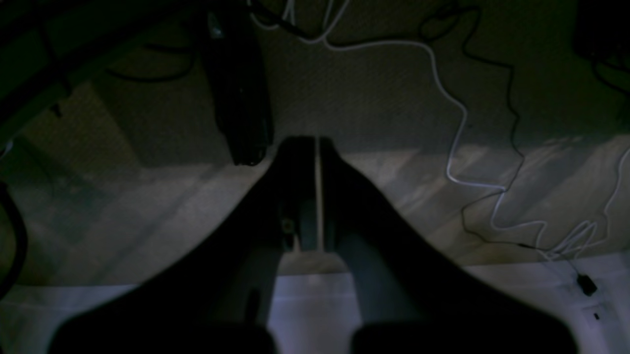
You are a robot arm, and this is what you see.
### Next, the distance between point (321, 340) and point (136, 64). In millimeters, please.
1055 mm

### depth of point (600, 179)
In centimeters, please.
88.6 cm

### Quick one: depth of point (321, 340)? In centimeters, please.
102.5 cm

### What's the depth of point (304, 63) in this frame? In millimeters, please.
587 mm

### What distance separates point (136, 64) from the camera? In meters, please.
0.567 m

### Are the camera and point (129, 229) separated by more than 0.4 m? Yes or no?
yes

